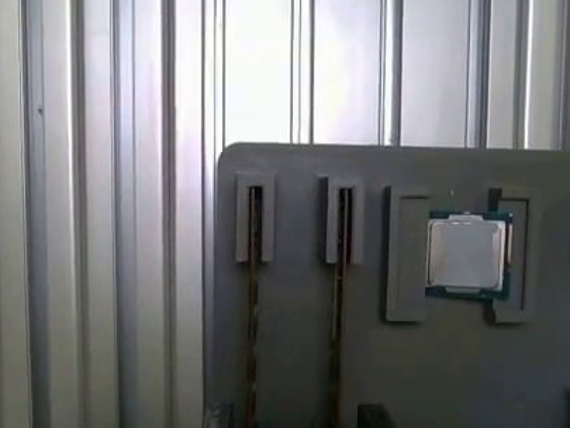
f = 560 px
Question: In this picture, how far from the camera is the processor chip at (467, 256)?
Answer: Around 23.9 centimeters

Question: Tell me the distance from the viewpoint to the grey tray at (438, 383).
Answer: Around 24.8 centimeters

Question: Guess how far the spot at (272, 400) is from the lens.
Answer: Around 24.4 centimeters

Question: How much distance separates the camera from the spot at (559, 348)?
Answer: Around 25.1 centimeters

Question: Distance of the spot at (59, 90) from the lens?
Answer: Around 24.2 centimeters

